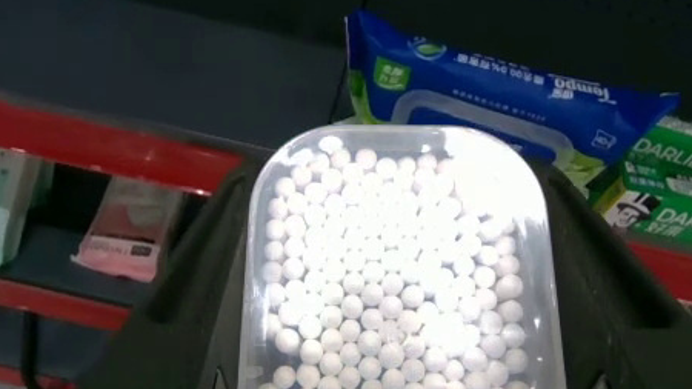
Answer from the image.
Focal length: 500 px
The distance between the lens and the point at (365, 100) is 13.2 inches.
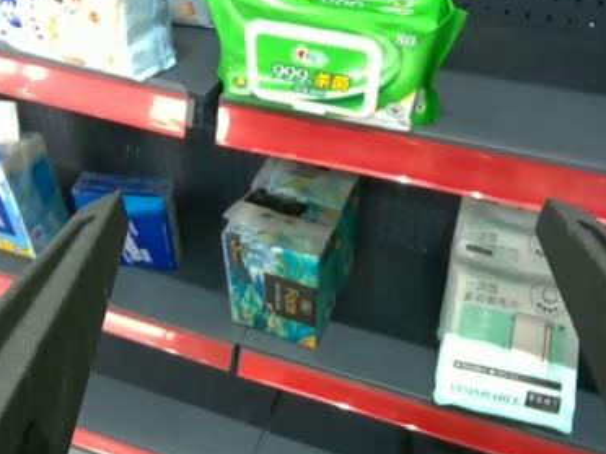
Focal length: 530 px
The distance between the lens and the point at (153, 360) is 42.5 inches.
